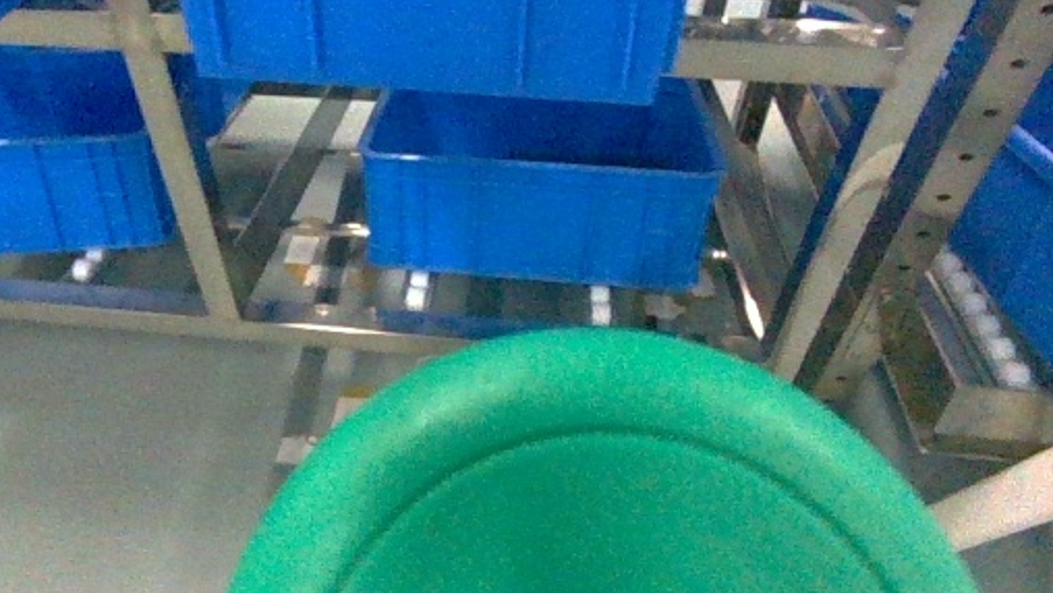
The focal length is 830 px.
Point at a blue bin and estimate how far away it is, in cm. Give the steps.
Location: (606, 216)
Opposite edges: (365, 185), (718, 185)
Size in the image = 718 - 365 = 353 px
Actual size ≈ 41.4 cm
Depth = focal length · actual size / size in the image = 830 · 41.4 / 353 = 97.3 cm
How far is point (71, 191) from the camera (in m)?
1.054
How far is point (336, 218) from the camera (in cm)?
151.4
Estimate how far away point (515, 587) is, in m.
0.097
